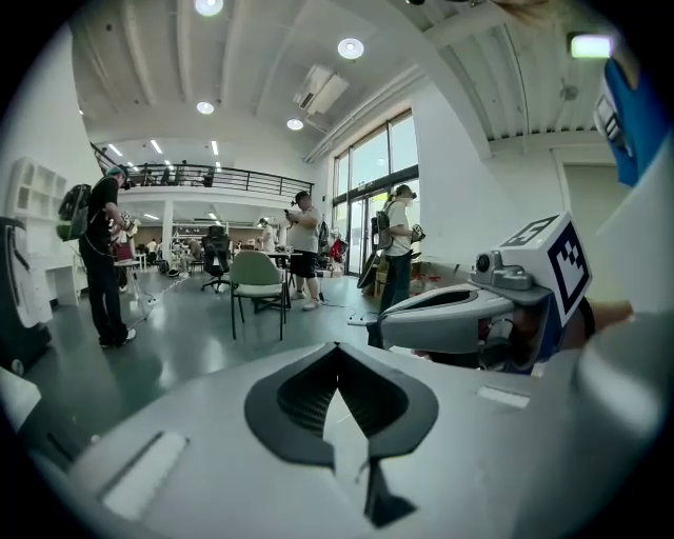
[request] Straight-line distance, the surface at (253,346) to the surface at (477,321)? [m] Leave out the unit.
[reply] 1.49
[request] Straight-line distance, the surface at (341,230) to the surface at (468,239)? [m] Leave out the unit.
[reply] 3.81
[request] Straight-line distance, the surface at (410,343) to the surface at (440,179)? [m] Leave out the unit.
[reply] 3.21
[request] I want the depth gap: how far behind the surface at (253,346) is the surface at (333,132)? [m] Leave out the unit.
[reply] 2.99
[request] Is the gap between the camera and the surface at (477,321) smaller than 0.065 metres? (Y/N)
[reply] N
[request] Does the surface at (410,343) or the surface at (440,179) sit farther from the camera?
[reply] surface at (440,179)
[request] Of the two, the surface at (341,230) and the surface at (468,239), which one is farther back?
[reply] surface at (341,230)
